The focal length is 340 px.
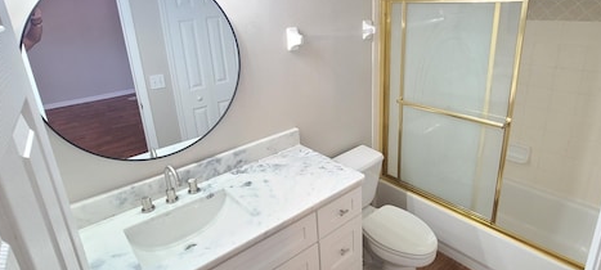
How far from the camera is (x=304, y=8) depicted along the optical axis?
1665 millimetres

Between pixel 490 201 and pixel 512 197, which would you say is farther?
pixel 512 197

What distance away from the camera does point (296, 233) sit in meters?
1.35

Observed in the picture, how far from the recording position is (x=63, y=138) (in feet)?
4.07

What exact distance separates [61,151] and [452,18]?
1906mm

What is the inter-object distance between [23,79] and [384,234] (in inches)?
65.5

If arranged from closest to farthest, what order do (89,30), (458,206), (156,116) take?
1. (89,30)
2. (156,116)
3. (458,206)

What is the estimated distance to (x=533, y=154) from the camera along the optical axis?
2.27m

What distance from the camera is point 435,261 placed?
2103 millimetres

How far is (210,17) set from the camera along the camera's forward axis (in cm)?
142

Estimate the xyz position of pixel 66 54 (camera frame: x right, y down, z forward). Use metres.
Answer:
(-0.78, -0.27, 1.18)

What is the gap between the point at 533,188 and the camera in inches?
90.4

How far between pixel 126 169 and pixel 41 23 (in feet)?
1.91

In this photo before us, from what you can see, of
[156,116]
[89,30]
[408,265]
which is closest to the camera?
[89,30]

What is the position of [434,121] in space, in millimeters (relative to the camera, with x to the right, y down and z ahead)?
(852, -88, 2106)

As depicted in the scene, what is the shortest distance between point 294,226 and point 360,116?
104 cm

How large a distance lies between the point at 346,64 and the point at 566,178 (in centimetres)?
164

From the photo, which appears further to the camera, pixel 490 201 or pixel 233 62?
pixel 490 201

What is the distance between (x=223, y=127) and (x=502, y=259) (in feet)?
5.35

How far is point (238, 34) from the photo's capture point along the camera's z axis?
150 cm

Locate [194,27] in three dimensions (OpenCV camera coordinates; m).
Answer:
(-0.43, -0.45, 1.41)

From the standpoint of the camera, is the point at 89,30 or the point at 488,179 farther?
the point at 488,179

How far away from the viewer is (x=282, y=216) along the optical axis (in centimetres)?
130
